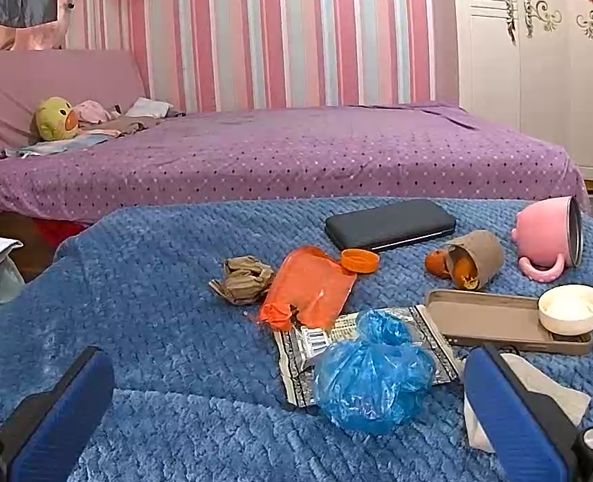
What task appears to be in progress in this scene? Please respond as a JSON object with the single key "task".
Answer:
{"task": "tidying or sorting assorted household items and rubbish laid out on a bed"}
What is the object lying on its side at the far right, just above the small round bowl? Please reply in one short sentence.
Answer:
It is a pink mug with a handle.
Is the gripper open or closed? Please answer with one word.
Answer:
Open
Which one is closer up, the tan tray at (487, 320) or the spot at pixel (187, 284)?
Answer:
The tan tray at (487, 320)
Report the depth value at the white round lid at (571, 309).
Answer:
Around 29.8 cm
